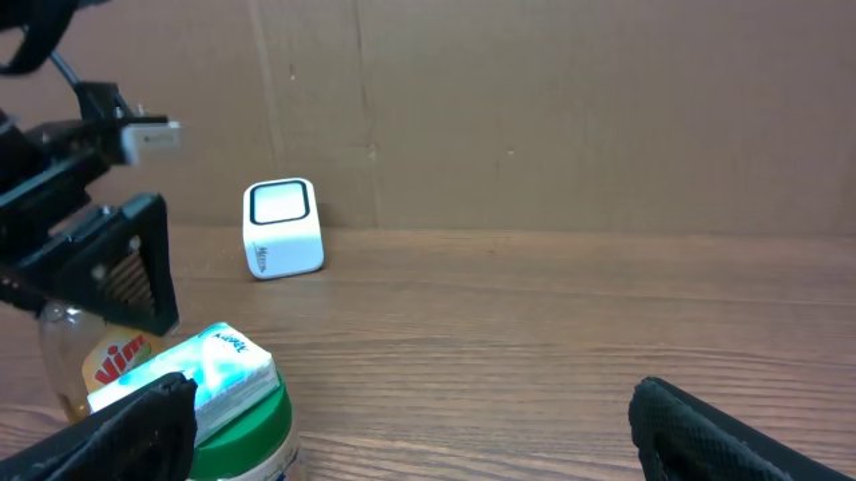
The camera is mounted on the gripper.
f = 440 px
In gripper coordinates, how is the container seen at (x=250, y=453) offset from the fingertips? [centimetres] A rough figure will do. 9 centimeters to the left, 12 centimeters down and 8 centimeters forward
